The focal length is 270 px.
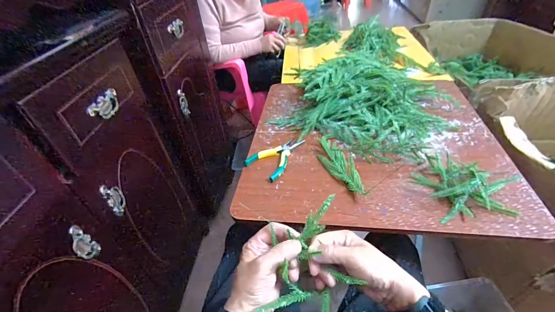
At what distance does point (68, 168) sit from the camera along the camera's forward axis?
1.618 feet

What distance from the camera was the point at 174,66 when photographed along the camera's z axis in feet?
2.556

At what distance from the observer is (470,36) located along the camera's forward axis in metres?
1.341

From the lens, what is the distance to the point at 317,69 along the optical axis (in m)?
0.751

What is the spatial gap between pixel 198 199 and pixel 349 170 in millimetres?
579

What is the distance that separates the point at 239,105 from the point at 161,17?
611mm

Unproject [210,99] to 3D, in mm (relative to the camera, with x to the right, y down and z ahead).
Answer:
(-254, -213, 1027)

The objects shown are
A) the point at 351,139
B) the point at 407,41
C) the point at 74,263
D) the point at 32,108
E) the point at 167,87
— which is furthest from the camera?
the point at 407,41

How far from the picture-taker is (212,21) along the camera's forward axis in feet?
3.731

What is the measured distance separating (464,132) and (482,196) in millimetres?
234

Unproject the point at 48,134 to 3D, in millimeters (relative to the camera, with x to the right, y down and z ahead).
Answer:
(-382, -36, 455)

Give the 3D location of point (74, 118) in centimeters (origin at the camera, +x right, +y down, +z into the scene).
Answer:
(-36.9, -6.8, 49.6)

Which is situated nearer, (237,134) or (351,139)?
(351,139)

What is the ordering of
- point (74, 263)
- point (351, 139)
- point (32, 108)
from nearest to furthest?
point (32, 108) < point (74, 263) < point (351, 139)

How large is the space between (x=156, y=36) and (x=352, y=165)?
0.584 meters

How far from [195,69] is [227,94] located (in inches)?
13.95

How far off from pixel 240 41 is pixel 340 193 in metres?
0.979

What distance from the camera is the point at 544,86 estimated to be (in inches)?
32.06

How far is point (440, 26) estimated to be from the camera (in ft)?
4.381

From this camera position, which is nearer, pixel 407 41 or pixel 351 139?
pixel 351 139

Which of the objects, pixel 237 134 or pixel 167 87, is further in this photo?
pixel 237 134

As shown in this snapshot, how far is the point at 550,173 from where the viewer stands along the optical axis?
0.592m

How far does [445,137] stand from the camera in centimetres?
64.8
